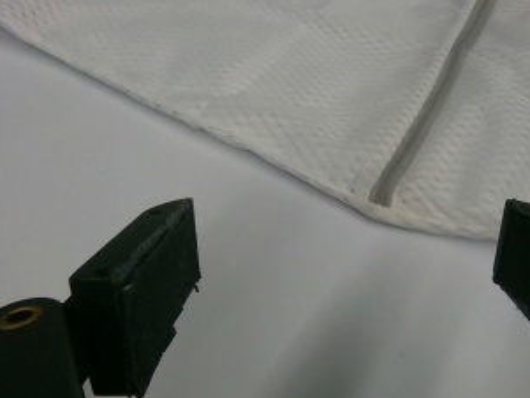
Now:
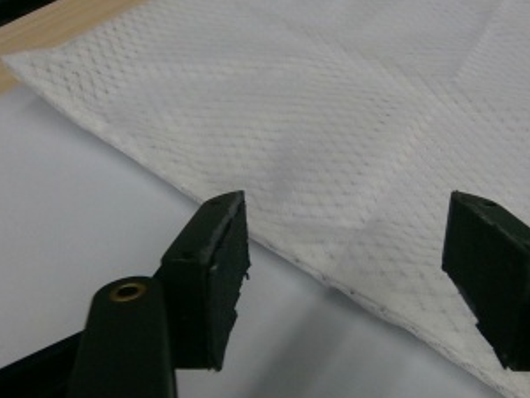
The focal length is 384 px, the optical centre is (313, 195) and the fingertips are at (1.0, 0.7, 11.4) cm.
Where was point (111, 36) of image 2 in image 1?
out of view
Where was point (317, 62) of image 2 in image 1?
[216, 4]
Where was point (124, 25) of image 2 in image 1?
out of view
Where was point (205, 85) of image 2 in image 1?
[125, 19]
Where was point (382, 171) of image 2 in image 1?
[252, 67]
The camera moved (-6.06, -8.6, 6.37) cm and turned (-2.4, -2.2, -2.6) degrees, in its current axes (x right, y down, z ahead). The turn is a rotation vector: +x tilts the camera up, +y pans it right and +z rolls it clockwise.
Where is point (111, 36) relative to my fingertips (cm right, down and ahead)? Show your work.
Match in image 1: out of view, so can't triangulate
Depth by eye ≈ 22.7 cm
Right of the camera ≈ -12.1 cm
Down from the camera ≈ -9.6 cm
From the fingertips = (right, down, depth) − fingertips = (-12.1, -9.6, 22.7) − (1.0, 0.7, 11.4) = (-13.1, -10.3, 11.3) cm
Would the fingertips close on that exact spot? no
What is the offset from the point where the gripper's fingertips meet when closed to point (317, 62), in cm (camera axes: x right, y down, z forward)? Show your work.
Match in image 1: (216, 4)
Lens distortion: small
Without the rotation = (216, 4) rotated by (2.4, 2.2, 2.6) degrees = (239, -19)
Parallax in y = -19 − 62 = -81 px
Pixels from centre = -19 − 195 = -214 px
Depth = (focal length × move down − pixels from centre × move ahead) ÷ parallax = (384 × (-8.6) − (-214) × 6.37) ÷ (-81) = (-3302.4 − (-1363.18)) ÷ (-81) = -1939.22 ÷ (-81) = 23.9 cm
Right of the camera = (x − centre x) × depth ÷ focal length = (317 − 313) × 23.9 ÷ 384 = 0.2 cm
Down from the camera = (y − centre y) × depth ÷ focal length = (62 − 195) × 23.9 ÷ 384 = -8.3 cm
From the fingertips = (right, down, depth) − fingertips = (0.2, -8.3, 23.9) − (1.0, 0.7, 11.4) = (-0.8, -9.0, 12.5) cm
Would the fingertips close on that exact spot? no
